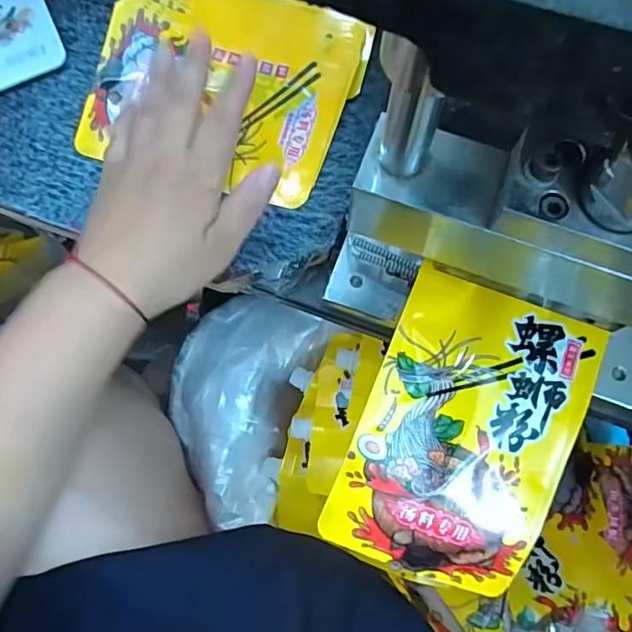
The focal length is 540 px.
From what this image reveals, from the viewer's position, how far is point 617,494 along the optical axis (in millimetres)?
456

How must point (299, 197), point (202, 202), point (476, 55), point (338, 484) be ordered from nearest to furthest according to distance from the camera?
point (476, 55)
point (338, 484)
point (202, 202)
point (299, 197)

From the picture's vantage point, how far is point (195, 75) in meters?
0.331

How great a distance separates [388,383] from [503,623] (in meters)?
0.273

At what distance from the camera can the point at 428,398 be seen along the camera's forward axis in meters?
0.303

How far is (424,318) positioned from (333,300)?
0.079m

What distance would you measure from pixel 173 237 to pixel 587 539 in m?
0.409

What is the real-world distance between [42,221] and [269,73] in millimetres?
193

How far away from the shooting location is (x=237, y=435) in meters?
0.499

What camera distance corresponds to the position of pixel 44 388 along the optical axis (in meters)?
0.302

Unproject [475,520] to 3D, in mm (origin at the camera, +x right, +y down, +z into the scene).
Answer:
(88, 113, 297)

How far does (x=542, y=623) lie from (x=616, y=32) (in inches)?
18.12

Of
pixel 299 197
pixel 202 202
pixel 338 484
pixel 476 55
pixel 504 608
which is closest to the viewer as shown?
pixel 476 55

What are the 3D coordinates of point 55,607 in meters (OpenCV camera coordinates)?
(-0.167, 0.187, 0.346)

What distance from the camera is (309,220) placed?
1.223 ft

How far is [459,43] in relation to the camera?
108 mm

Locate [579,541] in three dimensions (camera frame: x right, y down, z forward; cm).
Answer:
(22.0, 18.8, 45.0)

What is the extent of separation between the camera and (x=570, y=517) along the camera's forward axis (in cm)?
46.3

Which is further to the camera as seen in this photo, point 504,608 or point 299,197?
point 504,608

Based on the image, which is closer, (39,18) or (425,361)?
(425,361)

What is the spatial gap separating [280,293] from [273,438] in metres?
0.187

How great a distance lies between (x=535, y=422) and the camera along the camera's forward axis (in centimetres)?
29.9

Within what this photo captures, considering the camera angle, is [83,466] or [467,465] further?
[83,466]
